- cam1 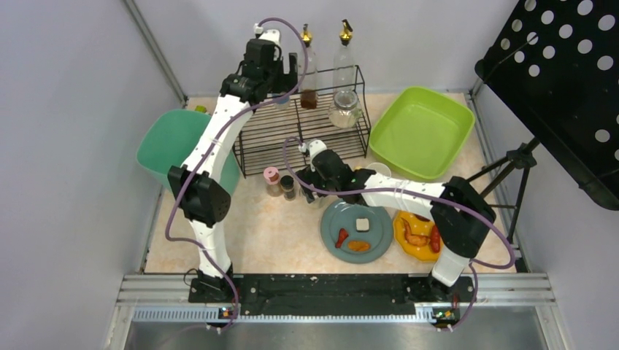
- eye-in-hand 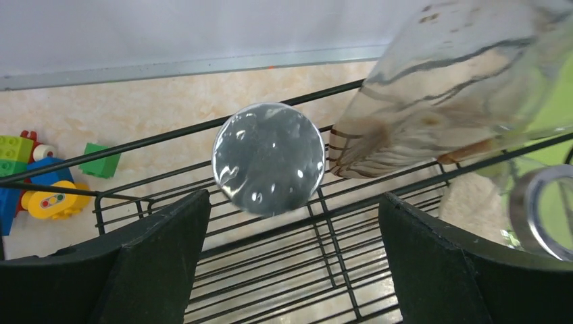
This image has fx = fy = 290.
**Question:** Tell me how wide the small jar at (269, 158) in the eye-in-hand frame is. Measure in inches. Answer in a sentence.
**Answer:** The physical width of the small jar at (269, 158) in the eye-in-hand frame comes out to 2.2 inches.

